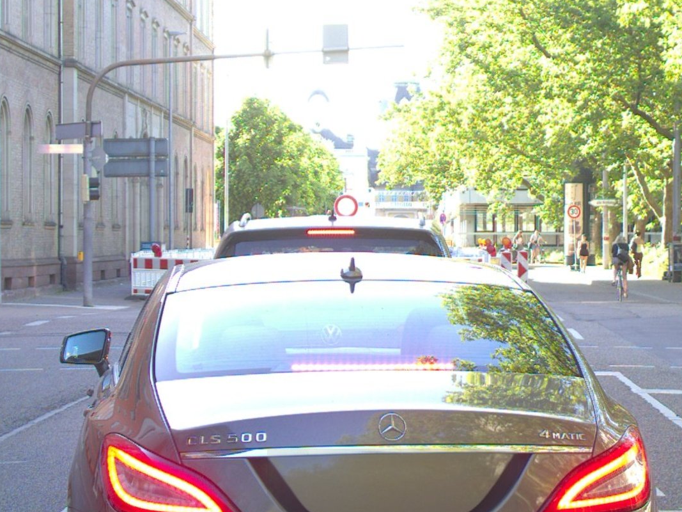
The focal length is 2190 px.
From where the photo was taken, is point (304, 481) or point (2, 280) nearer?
point (304, 481)

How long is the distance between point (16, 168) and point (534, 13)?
31739 mm

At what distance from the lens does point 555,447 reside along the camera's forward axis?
20.4 feet

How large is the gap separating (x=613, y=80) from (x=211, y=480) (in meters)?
62.9

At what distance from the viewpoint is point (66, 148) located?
4872 centimetres

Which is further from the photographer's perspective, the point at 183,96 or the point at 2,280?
the point at 183,96

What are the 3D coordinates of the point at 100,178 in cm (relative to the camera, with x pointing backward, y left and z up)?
(-5858, 639, 205)

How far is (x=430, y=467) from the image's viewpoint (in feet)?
20.3

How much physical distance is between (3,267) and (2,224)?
3.06ft

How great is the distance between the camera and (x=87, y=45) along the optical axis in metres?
57.5

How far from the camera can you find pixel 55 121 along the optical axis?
54061 mm

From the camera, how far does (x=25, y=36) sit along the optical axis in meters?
49.5

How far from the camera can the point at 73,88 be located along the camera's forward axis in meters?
56.5

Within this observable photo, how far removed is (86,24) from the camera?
5748cm

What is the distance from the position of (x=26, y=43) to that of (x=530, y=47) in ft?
85.0

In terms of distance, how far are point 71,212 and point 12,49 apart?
8873 millimetres

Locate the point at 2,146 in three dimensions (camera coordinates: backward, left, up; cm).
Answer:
(-4766, 732, 234)

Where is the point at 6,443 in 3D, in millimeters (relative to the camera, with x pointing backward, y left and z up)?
(-16421, 2491, -1384)

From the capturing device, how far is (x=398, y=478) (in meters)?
6.16

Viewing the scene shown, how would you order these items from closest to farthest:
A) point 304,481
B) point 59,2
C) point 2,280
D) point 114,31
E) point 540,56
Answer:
point 304,481
point 2,280
point 59,2
point 114,31
point 540,56

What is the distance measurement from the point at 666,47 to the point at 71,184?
1971cm

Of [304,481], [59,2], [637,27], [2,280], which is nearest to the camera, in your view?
[304,481]

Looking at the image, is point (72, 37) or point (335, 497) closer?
point (335, 497)
